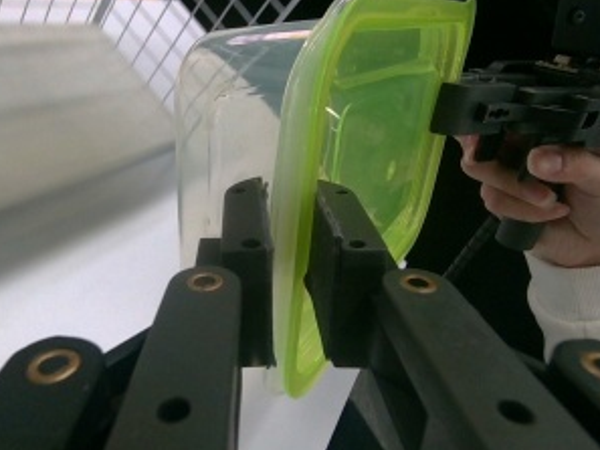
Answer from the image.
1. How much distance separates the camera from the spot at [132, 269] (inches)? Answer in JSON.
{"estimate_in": 13}
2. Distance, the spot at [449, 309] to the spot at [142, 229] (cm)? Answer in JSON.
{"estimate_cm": 31}
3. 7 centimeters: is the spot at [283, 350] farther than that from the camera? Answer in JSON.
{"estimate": true}
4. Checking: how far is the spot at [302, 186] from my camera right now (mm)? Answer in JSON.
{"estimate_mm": 103}
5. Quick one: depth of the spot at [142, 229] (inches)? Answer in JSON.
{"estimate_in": 14}
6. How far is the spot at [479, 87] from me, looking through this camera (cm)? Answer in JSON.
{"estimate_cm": 20}
